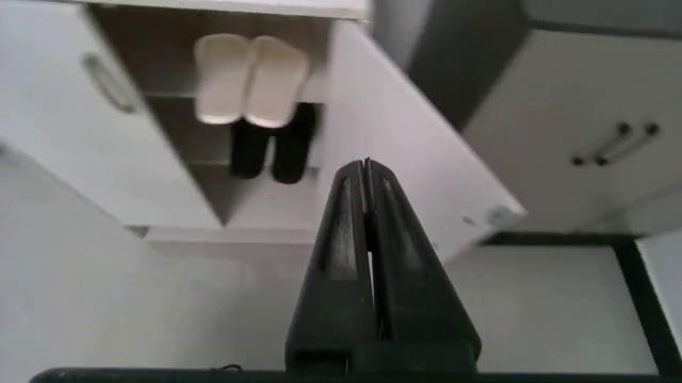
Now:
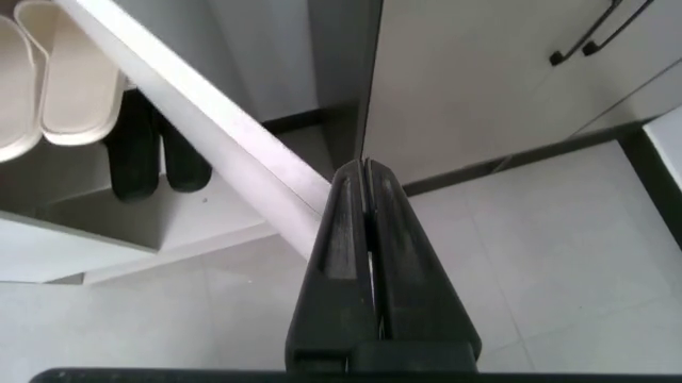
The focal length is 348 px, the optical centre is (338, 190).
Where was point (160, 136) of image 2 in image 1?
[271, 138]
